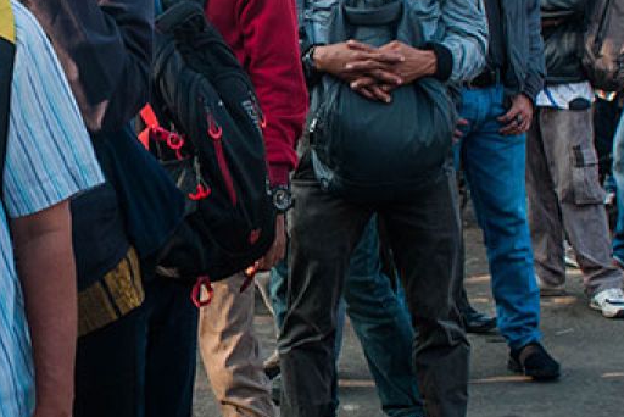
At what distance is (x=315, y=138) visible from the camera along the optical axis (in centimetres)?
521

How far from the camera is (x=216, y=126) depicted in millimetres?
4093

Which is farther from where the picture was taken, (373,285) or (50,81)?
(373,285)

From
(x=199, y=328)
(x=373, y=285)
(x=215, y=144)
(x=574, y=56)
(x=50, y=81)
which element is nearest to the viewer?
(x=50, y=81)

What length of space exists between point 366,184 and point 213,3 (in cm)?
83

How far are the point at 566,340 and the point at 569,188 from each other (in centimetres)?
82

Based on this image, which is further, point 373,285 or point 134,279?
point 373,285

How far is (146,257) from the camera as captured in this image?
3.50 meters

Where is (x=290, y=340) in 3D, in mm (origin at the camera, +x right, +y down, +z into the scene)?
(-72, 435, 5290)

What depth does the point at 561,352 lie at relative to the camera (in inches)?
289

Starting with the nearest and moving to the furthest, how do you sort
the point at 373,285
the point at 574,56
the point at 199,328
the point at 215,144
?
the point at 215,144 → the point at 199,328 → the point at 373,285 → the point at 574,56

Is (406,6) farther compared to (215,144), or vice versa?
(406,6)

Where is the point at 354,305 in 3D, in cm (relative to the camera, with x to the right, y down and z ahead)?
(15, 36, 594)

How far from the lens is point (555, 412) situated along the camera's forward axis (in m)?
6.48

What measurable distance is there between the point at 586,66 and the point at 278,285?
8.55ft

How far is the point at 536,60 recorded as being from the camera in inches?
271

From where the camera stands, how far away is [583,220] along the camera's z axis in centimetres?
800

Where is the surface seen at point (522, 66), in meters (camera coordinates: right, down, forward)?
(0.86, -0.58, 6.64)

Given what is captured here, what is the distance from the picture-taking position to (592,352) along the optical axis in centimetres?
735

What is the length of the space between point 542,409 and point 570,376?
0.51 meters

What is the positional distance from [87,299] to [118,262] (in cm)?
11

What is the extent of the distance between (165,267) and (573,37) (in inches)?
174

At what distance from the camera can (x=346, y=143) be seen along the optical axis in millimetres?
5117
